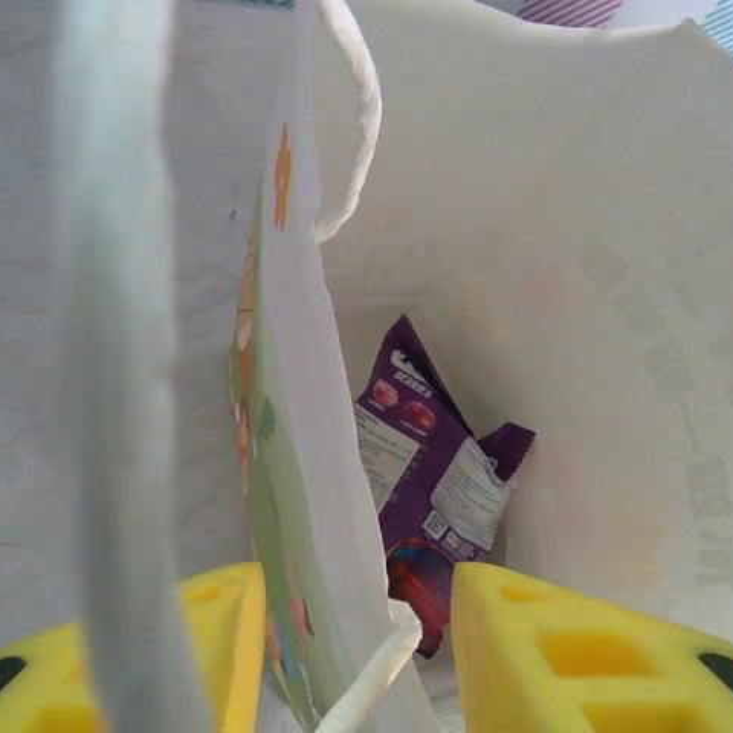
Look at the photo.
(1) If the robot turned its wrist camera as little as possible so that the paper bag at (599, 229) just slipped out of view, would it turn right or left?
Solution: left
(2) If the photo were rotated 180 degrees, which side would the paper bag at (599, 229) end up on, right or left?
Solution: left
